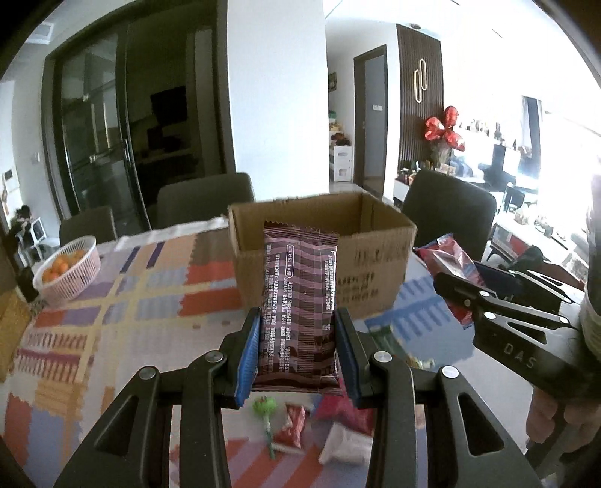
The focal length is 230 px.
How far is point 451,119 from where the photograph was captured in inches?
75.34

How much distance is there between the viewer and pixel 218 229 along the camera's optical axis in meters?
0.62

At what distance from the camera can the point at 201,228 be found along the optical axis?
63.0 cm

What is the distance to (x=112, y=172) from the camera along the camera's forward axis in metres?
1.18

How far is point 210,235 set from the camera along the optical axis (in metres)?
0.59

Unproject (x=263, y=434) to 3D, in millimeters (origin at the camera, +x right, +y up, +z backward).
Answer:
(-38, -197, -196)

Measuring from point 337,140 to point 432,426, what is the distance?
3882 mm

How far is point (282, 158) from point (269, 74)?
1.827 feet

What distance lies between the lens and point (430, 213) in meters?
0.72

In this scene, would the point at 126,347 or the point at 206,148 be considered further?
the point at 206,148

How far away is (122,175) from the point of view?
1210mm

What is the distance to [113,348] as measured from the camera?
27.3 cm

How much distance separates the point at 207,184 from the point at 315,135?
86.0cm

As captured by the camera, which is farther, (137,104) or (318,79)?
(137,104)

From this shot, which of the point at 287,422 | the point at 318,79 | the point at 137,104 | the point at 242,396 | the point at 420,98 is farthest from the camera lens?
the point at 420,98

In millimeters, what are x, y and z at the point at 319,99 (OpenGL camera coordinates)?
(130, 954, -1179)

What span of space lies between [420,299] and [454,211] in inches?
18.83
